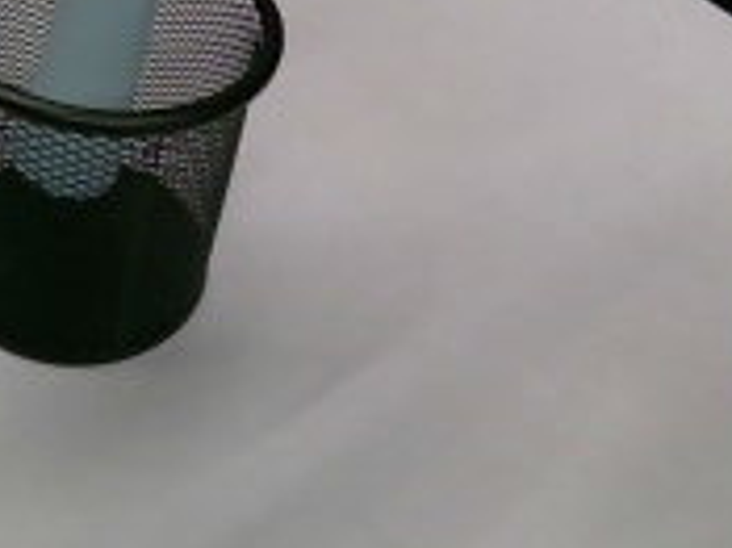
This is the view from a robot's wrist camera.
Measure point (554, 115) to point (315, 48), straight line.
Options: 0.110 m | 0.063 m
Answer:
0.110 m
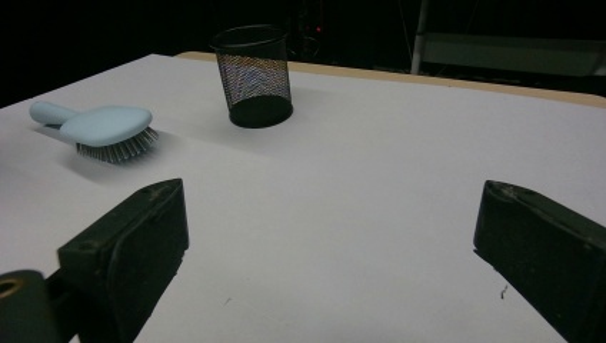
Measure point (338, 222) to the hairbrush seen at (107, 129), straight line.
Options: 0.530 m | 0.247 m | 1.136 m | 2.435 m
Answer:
0.247 m
